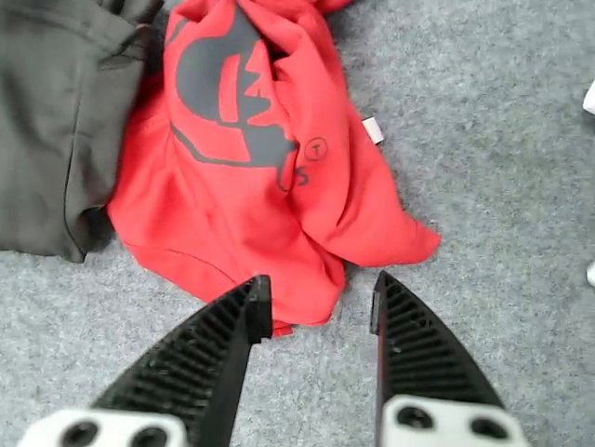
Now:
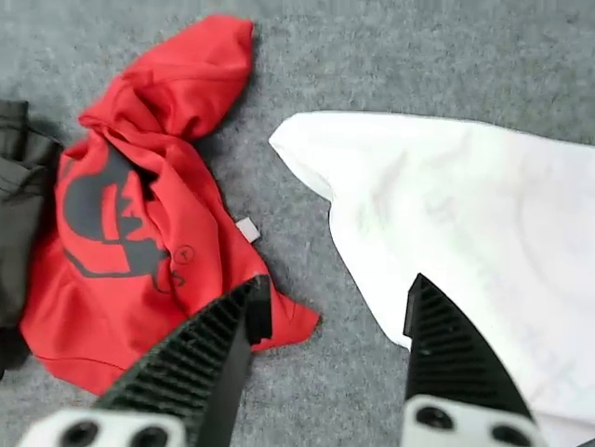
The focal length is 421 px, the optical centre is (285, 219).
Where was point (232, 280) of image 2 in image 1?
[355, 187]
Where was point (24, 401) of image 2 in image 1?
[103, 287]
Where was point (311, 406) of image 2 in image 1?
hidden
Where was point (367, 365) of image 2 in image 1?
[482, 297]
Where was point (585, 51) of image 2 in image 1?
out of view
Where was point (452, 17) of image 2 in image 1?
out of view
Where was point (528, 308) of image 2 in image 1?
out of view
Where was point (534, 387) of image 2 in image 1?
out of view
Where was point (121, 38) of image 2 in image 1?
out of view
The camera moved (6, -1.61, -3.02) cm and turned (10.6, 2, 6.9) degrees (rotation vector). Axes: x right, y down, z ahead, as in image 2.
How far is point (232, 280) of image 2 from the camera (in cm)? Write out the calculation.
Same point in image 1: (355, 187)
Lens distortion: small
With the camera's turn undone = (355, 187) rotated by (-10.6, -2, -6.9) degrees = (340, 258)
Shift in x = 340 - 232 = 108 px
Pixels from centre = 340 - 285 = 55 px
Depth = (focal length * move right - pixels from centre * move ahead) / shift = (421 * 6 - 55 * (-3.02)) / 108 = (2526 - (-166.1)) / 108 = 2692.1 / 108 = 24.9 cm
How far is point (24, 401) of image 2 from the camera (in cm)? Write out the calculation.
Same point in image 1: (103, 287)
Lens distortion: small
With the camera's turn undone = (103, 287) rotated by (-10.6, -2, -6.9) degrees = (90, 396)
Shift in x = 90 - 24 = 66 px
Pixels from centre = 90 - 285 = -195 px
Depth = (focal length * move right - pixels from centre * move ahead) / shift = (421 * 6 - (-195) * (-3.02)) / 66 = (2526 - 588.9) / 66 = 1937.1 / 66 = 29.3 cm
